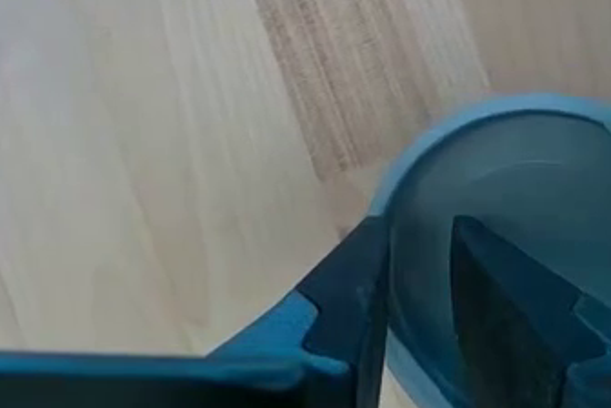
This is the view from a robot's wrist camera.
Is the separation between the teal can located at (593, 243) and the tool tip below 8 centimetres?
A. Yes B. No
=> A. Yes
